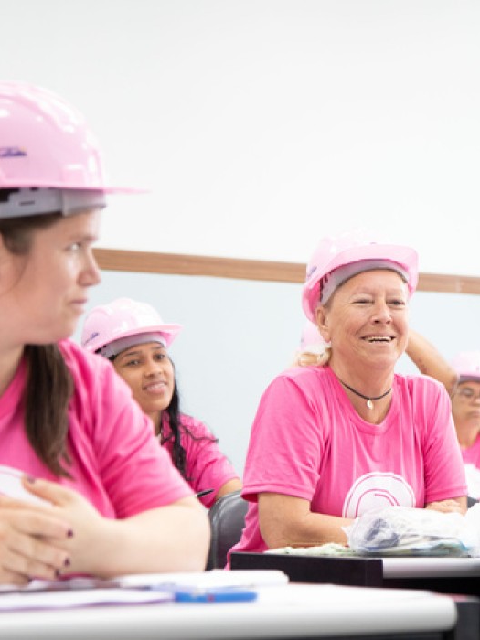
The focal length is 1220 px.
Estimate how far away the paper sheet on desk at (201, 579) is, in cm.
159.3
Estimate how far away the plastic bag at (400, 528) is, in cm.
278.7
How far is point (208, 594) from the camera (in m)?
1.411
